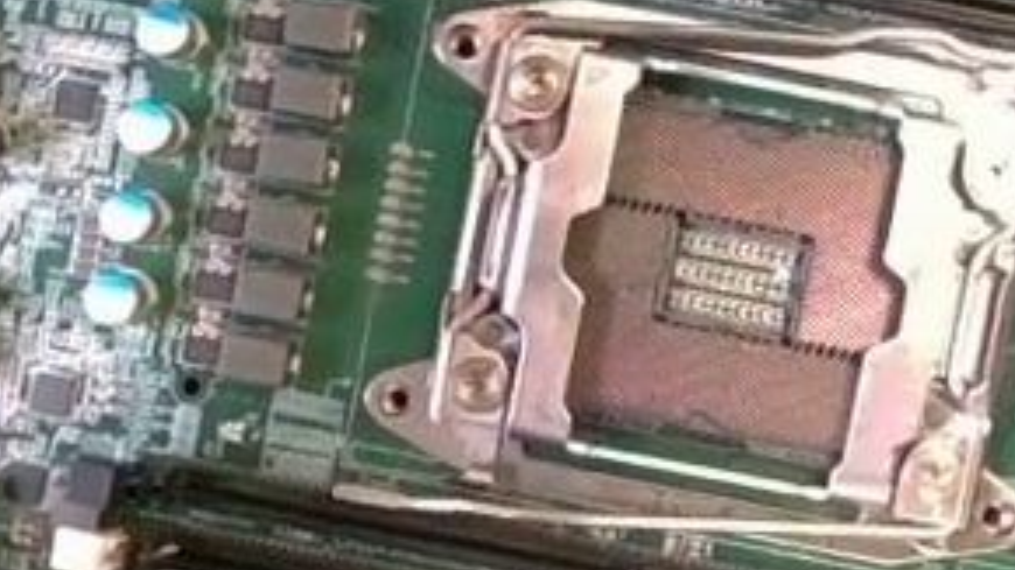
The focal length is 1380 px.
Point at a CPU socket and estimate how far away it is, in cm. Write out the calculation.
Position in the image: (740, 246)
Edge pixels: (463, 228), (1010, 304)
Span in the image = √((1010 - 463)² + (304 - 228)²) = 552 px
Actual span ≈ 8.2 cm
Depth = focal length · actual span / span in the image = 1380 · 8.2 / 552 = 20.5 cm
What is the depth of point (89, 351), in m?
0.216
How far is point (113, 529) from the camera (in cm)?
20.4
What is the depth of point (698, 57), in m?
0.207
